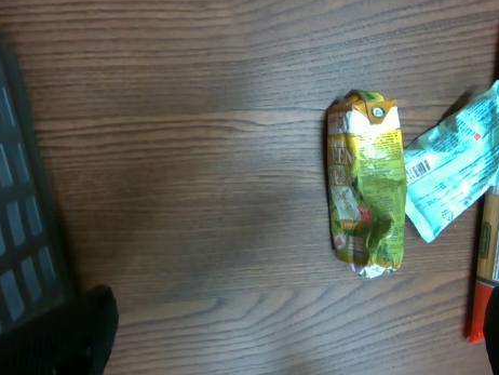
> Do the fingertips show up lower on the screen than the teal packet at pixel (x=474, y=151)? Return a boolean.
true
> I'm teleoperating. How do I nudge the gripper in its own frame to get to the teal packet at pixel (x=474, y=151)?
right by 152 mm / down by 35 mm / forward by 207 mm
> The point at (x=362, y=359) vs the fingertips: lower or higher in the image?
lower
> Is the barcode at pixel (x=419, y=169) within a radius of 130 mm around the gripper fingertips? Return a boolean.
false
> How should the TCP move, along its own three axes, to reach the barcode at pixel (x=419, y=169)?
right by 104 mm / down by 48 mm / forward by 198 mm
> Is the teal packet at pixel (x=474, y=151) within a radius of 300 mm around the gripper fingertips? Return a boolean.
true
